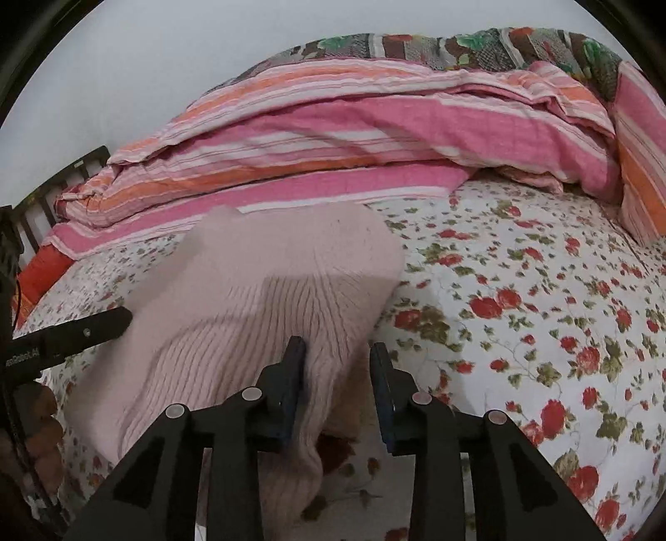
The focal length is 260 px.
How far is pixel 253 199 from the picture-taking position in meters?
0.36

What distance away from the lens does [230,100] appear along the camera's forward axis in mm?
323

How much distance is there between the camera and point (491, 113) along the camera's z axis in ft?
0.80

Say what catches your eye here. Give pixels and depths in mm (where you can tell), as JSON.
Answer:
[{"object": "dark slatted headboard", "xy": [50, 187]}, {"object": "garment", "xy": [267, 291], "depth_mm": 155}]

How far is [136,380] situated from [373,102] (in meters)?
0.38

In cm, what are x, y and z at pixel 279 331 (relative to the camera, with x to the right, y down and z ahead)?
(-3.0, 2.5, 12.8)

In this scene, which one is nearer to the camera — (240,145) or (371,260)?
(371,260)

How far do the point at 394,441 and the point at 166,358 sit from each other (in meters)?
0.12

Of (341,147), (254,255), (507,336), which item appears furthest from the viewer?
(341,147)

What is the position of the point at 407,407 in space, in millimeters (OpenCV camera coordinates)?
(22, 40, 74)

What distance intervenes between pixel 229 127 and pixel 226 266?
11.70 inches

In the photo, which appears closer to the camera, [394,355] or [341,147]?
[394,355]

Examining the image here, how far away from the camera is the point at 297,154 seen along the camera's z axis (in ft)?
1.14

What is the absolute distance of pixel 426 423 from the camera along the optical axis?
0.07 metres

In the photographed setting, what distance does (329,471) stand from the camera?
8.9 cm

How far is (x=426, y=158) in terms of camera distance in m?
0.32

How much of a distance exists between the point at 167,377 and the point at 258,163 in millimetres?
353

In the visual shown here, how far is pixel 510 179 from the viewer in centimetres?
32.2
